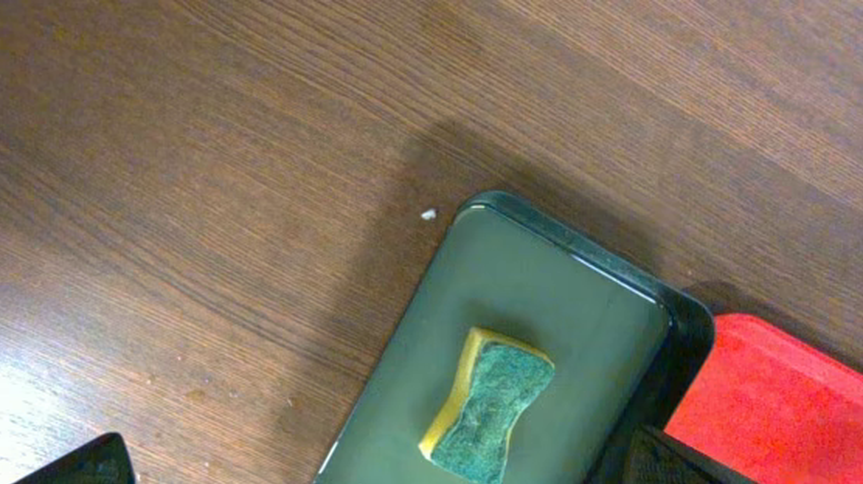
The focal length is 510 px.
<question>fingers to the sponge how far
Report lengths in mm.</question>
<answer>243</answer>
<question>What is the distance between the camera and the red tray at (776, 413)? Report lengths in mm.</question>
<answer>370</answer>
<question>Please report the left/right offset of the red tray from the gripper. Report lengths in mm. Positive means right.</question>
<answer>+293</answer>
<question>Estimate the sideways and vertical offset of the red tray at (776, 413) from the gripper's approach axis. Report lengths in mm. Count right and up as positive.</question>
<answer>(+293, -180)</answer>
